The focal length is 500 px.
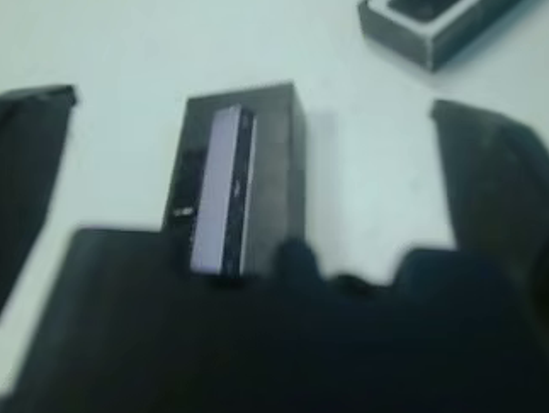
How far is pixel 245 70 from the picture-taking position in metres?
0.277

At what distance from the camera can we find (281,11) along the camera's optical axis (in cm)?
29.3

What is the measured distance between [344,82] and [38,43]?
0.238 meters

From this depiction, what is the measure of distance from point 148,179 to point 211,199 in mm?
68

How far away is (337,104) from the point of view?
0.245 m

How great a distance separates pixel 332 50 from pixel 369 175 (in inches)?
3.32

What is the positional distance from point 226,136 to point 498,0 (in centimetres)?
14.4

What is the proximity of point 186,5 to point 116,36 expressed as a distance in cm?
5.2

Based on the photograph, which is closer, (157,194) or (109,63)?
(157,194)

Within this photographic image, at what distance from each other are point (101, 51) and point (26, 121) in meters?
0.258

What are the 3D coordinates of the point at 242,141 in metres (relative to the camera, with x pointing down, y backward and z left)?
(-0.028, -0.216, 0.014)

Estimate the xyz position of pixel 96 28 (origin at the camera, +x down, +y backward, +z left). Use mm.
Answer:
(-126, -340, 127)

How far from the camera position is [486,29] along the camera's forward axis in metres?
0.238

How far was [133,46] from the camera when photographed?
0.317 meters

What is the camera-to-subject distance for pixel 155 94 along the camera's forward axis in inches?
11.39

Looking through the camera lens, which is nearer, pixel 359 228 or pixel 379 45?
pixel 359 228

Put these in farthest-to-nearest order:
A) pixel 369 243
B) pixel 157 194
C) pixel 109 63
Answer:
pixel 109 63 → pixel 157 194 → pixel 369 243

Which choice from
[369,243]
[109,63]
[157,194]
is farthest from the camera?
[109,63]

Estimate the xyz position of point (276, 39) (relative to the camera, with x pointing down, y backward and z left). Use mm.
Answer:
(-97, -282, -1)

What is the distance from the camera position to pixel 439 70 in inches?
9.27

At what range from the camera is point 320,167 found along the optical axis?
0.230 metres

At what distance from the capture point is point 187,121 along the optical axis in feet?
0.763
